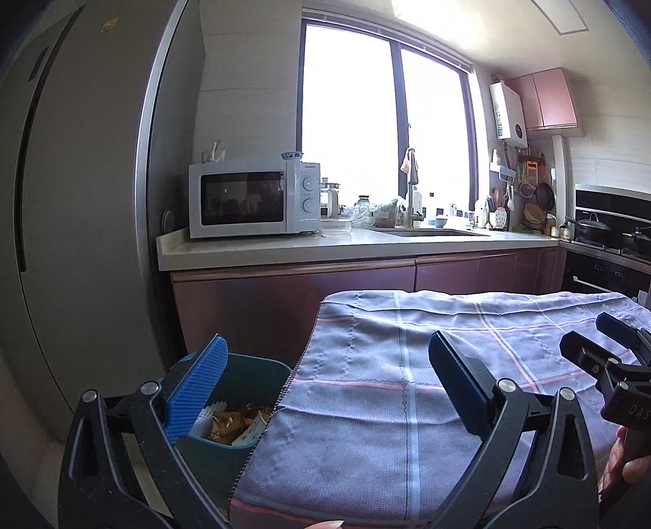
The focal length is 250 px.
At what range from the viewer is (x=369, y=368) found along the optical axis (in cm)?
27.4

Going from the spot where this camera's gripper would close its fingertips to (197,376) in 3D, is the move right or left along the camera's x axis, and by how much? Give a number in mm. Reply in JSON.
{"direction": "left", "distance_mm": 49}

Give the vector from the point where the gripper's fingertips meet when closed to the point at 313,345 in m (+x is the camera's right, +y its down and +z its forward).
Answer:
(-0.021, 0.079, 0.205)

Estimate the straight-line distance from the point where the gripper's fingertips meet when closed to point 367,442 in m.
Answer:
0.130

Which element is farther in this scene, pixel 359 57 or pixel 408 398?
pixel 359 57

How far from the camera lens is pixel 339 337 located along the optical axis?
352mm

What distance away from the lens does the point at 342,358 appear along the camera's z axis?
303 millimetres

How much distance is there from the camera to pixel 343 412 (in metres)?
0.209

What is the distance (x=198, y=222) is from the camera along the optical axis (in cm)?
73.9

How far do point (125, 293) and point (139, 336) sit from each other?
116 mm

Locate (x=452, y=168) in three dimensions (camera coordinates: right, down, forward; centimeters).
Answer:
(93.5, -71.9, 163.1)

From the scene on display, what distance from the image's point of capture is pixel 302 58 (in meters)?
1.109

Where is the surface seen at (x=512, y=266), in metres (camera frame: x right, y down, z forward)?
(0.908, 0.014, 0.994)

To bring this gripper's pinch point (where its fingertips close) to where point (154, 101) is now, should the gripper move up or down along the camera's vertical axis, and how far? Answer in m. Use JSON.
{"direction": "up", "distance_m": 0.451}

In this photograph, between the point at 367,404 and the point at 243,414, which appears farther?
the point at 243,414

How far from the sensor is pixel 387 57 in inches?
50.37

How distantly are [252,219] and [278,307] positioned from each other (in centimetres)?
31.4

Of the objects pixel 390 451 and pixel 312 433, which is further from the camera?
pixel 312 433

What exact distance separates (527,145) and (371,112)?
1600mm

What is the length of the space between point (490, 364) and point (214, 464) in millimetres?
384

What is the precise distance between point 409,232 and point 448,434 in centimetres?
119.5

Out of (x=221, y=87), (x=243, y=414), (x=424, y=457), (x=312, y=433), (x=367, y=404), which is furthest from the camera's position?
(x=221, y=87)

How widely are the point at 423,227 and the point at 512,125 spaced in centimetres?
133.4

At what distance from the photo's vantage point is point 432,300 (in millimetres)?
461

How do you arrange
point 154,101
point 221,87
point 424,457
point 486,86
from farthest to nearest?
1. point 486,86
2. point 221,87
3. point 154,101
4. point 424,457

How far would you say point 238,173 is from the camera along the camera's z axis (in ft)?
2.454

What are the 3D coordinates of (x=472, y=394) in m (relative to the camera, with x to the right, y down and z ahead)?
(0.049, 0.045, 0.067)
